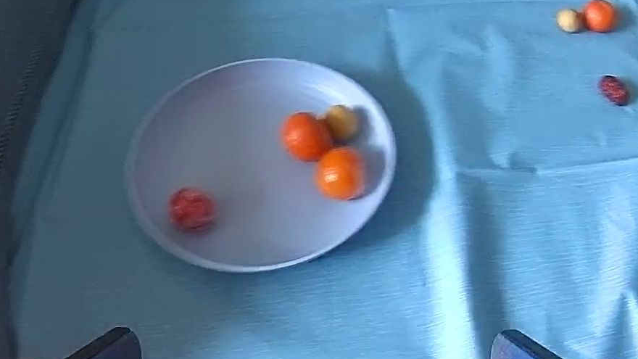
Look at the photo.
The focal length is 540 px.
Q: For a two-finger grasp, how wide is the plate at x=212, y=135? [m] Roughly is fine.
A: I'd say 0.20 m.
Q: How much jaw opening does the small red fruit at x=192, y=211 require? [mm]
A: Around 32 mm, I'd say.
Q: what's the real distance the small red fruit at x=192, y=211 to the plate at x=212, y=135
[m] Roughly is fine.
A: About 0.08 m.
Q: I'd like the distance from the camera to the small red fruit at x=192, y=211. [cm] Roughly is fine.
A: I'd estimate 36 cm.
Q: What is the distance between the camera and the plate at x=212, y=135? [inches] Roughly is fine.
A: 16 in.
